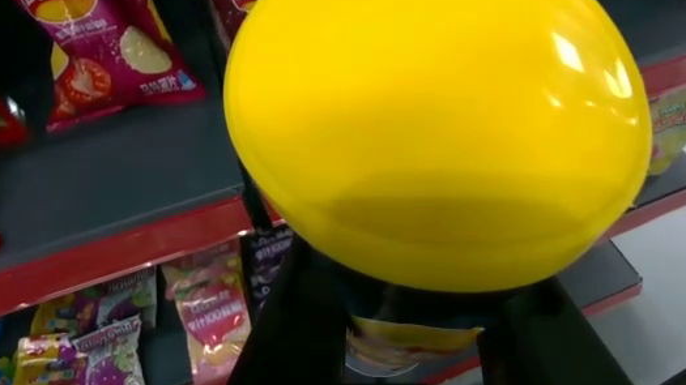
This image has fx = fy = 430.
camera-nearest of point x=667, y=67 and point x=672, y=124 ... point x=667, y=67
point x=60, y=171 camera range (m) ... 0.444
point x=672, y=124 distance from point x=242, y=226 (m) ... 0.834
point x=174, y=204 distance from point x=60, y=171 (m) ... 0.143
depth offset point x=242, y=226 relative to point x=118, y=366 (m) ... -0.292
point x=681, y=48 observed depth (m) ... 0.448
